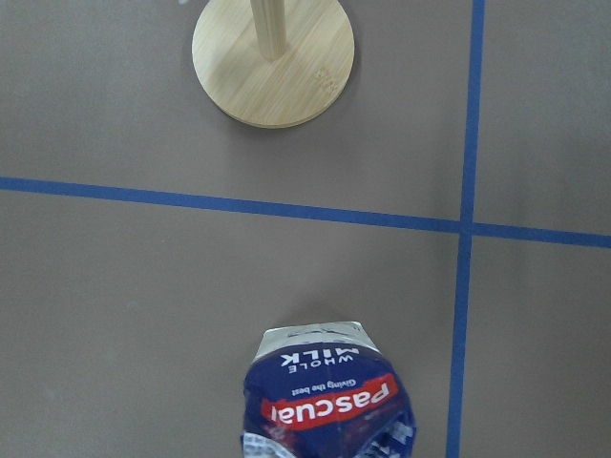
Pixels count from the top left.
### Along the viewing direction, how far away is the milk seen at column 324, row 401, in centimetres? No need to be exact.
The camera is 18 cm from the milk seen at column 324, row 401.

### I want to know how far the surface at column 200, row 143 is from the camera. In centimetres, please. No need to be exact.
It's roughly 35 cm from the lens.

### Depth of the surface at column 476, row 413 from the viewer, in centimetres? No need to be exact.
33 cm from the camera.

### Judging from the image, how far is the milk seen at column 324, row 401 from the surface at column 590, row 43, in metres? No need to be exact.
About 0.37 m.

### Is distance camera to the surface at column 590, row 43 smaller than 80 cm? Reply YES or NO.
YES

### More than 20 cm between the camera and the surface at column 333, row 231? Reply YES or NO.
YES

